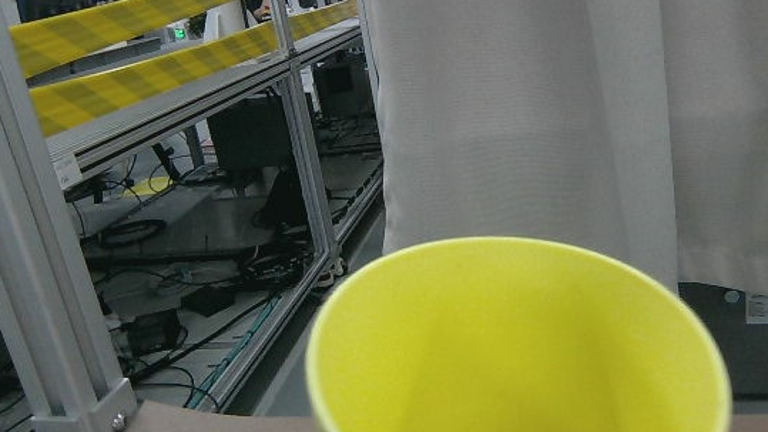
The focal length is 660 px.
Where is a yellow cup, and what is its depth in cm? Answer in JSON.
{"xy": [483, 367], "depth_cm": 16.4}
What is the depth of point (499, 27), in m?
0.851
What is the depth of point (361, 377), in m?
0.139
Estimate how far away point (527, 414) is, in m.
0.163
